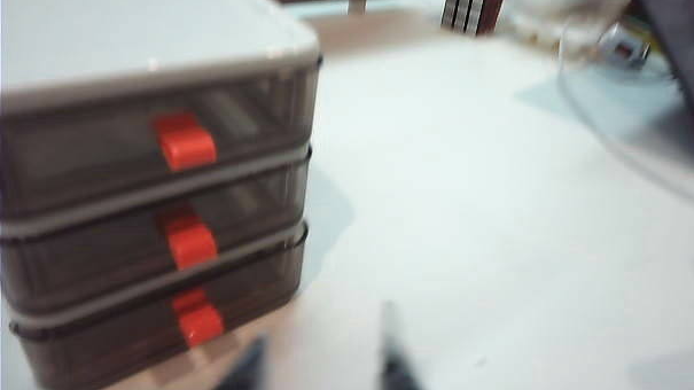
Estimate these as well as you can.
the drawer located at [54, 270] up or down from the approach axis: down
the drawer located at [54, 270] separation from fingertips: 15.9 centimeters
